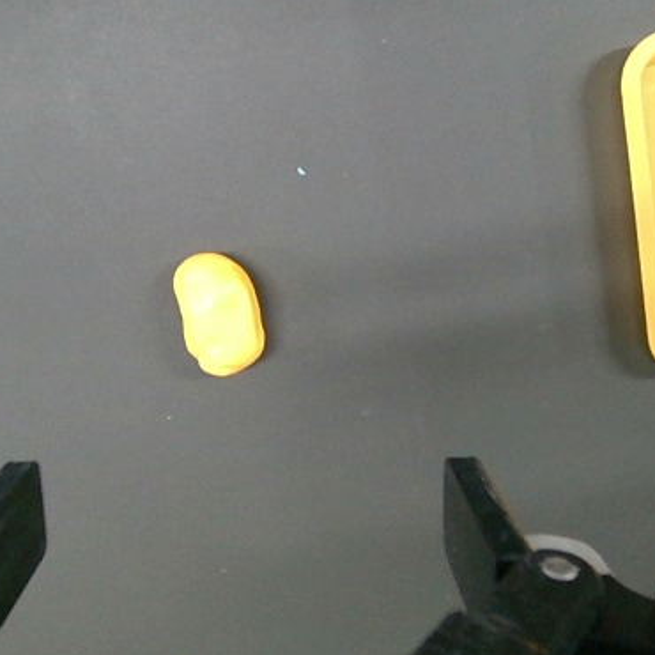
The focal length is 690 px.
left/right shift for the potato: left 39 millimeters
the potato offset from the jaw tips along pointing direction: 329 millimeters
